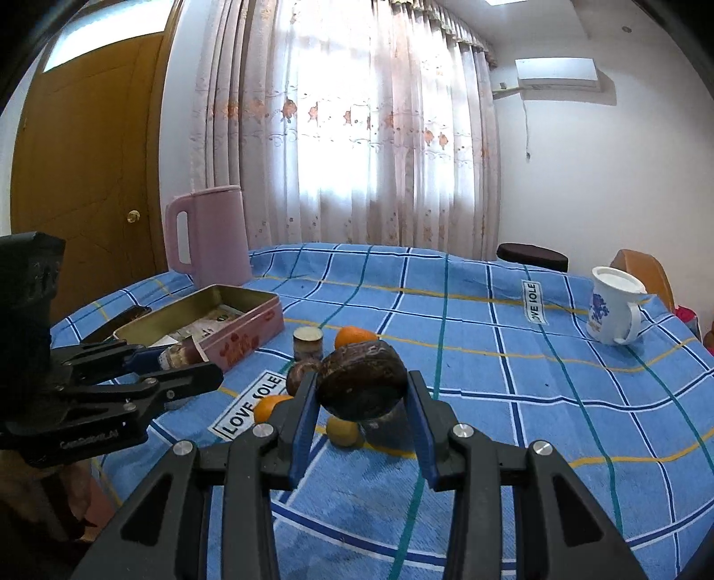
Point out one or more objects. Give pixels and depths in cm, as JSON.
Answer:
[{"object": "sheer curtain", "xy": [357, 147], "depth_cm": 129.1}]

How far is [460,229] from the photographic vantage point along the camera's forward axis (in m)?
2.01

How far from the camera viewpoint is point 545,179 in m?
1.81

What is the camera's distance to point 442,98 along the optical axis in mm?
1486

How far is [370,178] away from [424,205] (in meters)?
0.45

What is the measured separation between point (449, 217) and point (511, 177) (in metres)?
0.92

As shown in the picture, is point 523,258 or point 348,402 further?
point 523,258

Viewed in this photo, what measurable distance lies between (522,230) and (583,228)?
0.60 metres

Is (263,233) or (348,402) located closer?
(348,402)

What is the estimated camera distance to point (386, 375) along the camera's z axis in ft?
0.34

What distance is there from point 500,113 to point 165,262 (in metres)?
2.88

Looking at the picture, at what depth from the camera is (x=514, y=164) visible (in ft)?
6.49

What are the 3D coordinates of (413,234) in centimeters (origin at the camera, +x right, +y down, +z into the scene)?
(34.0, -46.4, 167.4)

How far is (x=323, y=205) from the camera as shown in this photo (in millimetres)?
1329

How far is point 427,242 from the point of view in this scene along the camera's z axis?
178.5cm

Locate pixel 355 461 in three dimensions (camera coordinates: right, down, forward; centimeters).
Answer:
(-0.3, 10.8, 16.9)

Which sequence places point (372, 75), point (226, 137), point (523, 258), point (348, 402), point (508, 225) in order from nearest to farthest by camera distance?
point (348, 402)
point (226, 137)
point (372, 75)
point (523, 258)
point (508, 225)

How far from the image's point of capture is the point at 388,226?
1.51m
